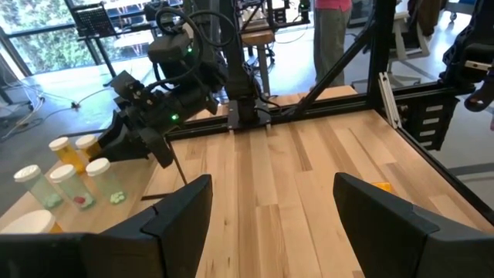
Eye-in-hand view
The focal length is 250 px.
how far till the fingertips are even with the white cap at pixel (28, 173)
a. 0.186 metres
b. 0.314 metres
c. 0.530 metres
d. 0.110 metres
a. 0.186 metres
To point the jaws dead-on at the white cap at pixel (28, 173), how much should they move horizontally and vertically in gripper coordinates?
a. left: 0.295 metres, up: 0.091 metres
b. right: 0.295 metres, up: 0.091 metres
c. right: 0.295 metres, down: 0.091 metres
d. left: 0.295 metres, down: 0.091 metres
d. left: 0.295 metres, down: 0.091 metres
